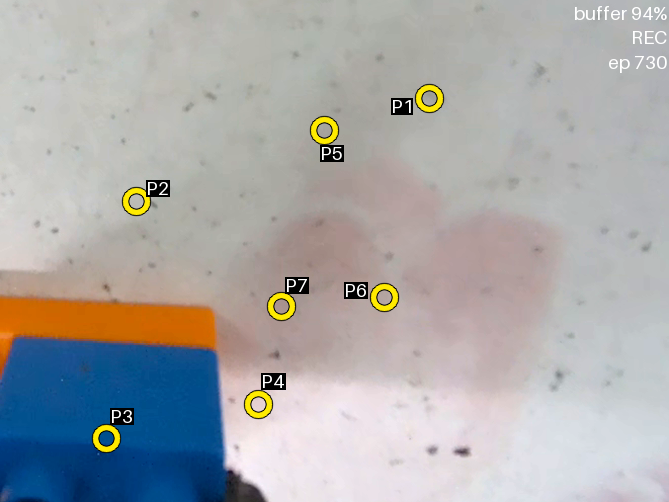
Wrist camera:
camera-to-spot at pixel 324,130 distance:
103 mm.
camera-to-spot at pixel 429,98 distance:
104 mm.
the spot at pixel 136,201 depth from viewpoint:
102 mm.
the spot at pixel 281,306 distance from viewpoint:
116 mm.
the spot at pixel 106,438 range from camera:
86 mm.
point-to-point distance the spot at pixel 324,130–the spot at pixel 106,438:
50 mm.
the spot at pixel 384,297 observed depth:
119 mm.
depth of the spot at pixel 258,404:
125 mm.
